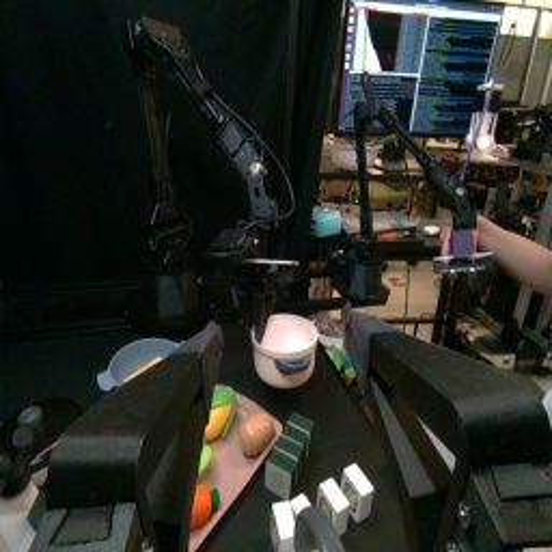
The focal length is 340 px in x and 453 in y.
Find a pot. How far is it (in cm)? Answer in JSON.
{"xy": [277, 365], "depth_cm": 54.6}
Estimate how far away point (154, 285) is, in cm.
62.6
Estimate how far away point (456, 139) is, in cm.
107.6
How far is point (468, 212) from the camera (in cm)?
65.4
